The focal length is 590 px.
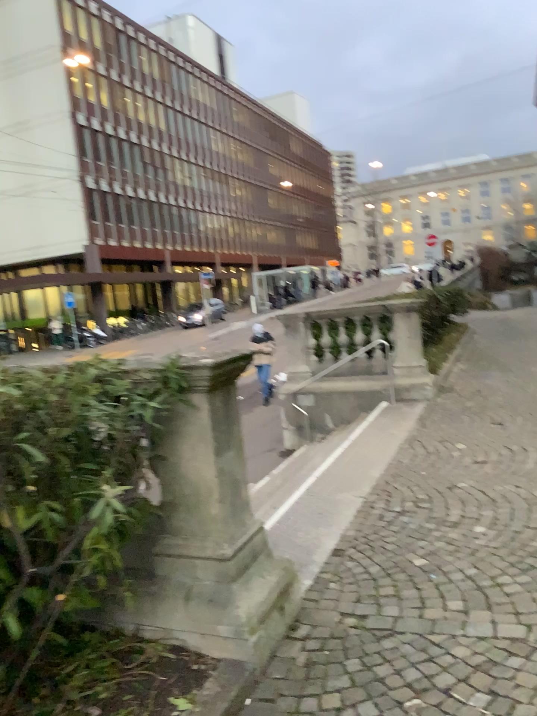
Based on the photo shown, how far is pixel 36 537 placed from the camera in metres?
2.56

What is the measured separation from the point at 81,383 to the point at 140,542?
84cm

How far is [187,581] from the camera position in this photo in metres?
2.82

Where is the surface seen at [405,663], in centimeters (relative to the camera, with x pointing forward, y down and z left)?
(260, 138, -61)

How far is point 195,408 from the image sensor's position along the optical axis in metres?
2.86

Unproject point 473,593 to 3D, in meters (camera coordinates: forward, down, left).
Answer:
(3.17, 1.30, -1.10)

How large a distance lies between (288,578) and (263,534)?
277 mm

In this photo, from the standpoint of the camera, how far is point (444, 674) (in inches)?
97.9

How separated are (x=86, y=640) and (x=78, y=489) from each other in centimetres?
96

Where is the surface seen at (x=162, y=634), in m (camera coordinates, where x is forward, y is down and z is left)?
(2.79, 1.34, 0.50)

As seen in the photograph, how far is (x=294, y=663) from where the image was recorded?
272cm

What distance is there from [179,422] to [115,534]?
1.90 feet

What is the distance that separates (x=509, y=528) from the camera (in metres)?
3.94

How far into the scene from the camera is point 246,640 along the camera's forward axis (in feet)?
9.16

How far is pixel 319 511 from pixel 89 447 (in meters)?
2.32

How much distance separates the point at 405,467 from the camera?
196 inches

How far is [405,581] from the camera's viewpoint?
3352 mm
